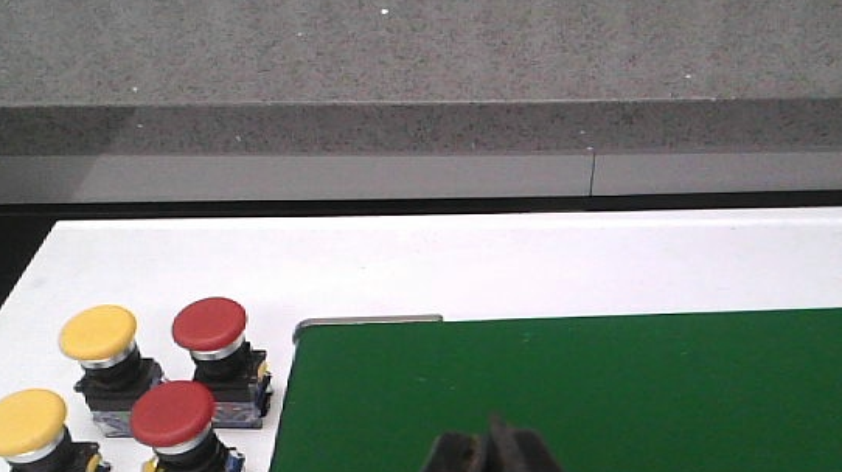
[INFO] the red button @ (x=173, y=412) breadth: 3.6 centimeters.
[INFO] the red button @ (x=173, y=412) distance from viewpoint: 35.5 centimeters.
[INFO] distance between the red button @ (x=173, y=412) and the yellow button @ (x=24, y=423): 6.6 centimeters.
